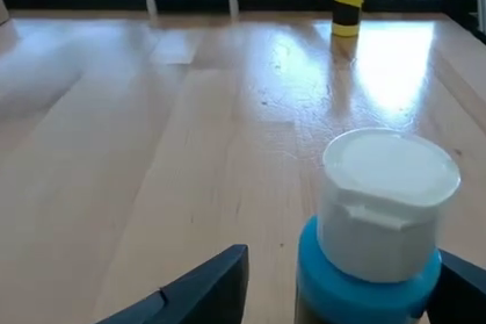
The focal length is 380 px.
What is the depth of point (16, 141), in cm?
25.4
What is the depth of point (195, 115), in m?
0.29
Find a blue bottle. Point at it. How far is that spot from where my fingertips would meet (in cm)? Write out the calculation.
Where the fingertips would meet: at (333, 262), depth ≈ 11.0 cm
Blue bottle: at (368, 260), depth ≈ 7.4 cm
Forward = object depth − fingertip depth = 7.4 − 11.0 = -3.6 cm
Right of the fingertips ≈ 0.4 cm
Down from the fingertips ≈ -0.6 cm
Distance = √(forward² + right² + down²) = √((-3.6)² + 0.4² + (-0.6)²) = 3.7 cm
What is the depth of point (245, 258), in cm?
10.1
